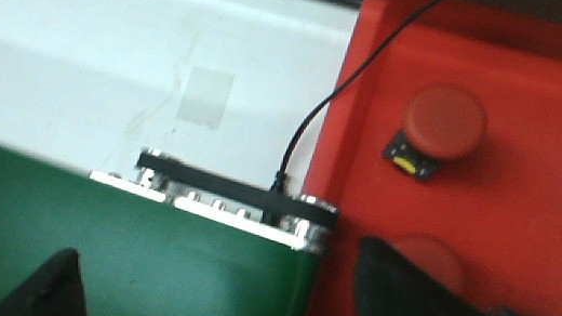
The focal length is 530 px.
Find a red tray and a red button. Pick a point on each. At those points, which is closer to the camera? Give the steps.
Red tray: pixel (491, 205), depth ≈ 31.2 cm
Red button: pixel (445, 121), depth ≈ 25.8 cm
Compare the depths: 25.8 < 31.2
Closer: red button
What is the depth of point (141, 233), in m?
0.27
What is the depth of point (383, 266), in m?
0.10
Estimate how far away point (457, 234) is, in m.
0.31
